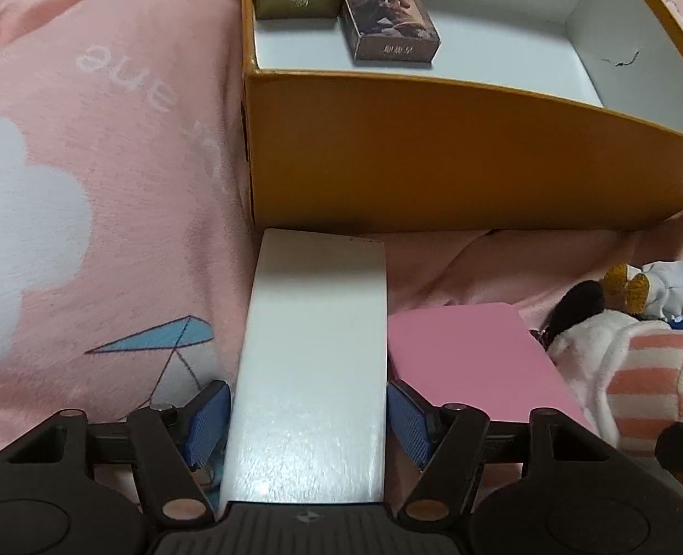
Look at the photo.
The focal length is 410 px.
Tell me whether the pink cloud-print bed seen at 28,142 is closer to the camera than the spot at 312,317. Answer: Yes
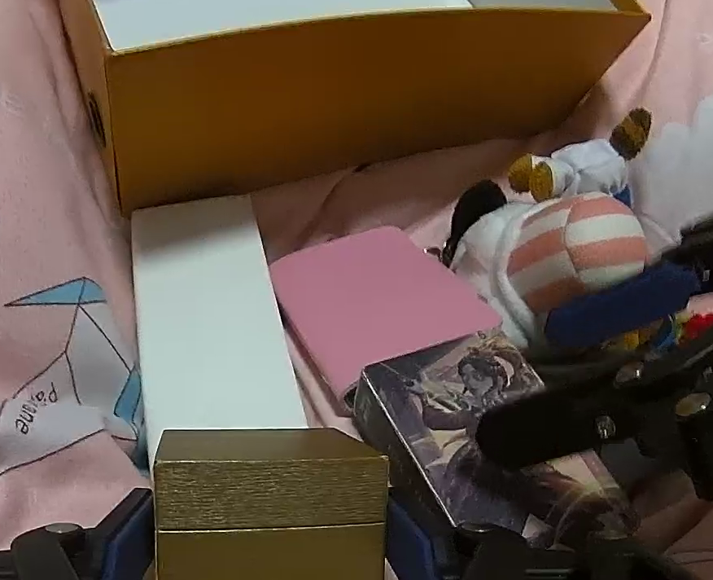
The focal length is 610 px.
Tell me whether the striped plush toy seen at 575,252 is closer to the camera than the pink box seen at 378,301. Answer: Yes
